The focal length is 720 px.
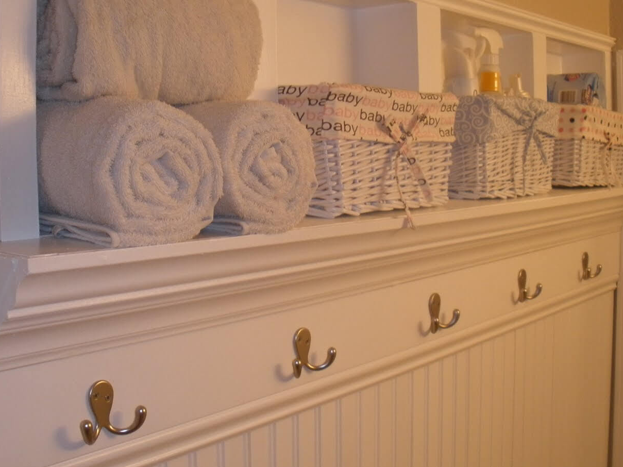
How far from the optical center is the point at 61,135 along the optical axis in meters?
0.63

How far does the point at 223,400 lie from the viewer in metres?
0.76

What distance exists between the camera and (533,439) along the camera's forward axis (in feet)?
4.64

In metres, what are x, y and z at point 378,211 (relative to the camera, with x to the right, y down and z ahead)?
(0.08, -0.03, 0.91)

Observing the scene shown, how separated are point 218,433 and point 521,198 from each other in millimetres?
654

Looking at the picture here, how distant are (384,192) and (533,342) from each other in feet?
2.10

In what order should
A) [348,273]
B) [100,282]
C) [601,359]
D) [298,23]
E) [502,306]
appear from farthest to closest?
[601,359], [502,306], [298,23], [348,273], [100,282]

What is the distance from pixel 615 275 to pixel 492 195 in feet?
2.71

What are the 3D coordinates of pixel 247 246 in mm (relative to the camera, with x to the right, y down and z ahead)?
(-59, 12, 658)

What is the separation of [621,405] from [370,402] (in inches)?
43.7

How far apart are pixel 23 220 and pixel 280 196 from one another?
0.23 m

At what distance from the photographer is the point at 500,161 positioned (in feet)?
3.76

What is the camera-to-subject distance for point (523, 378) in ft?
4.48

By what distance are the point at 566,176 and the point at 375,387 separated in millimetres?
630

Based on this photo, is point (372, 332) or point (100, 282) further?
point (372, 332)

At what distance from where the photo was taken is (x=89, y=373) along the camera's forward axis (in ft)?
2.09

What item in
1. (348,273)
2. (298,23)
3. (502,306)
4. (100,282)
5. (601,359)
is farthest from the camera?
(601,359)

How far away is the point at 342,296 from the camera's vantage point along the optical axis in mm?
891

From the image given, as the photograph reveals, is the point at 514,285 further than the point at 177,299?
Yes

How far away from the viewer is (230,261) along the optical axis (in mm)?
673

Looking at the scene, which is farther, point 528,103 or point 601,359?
point 601,359

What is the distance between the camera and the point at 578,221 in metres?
1.41

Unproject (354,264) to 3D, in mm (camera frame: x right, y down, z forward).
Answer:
(50, 37, 848)
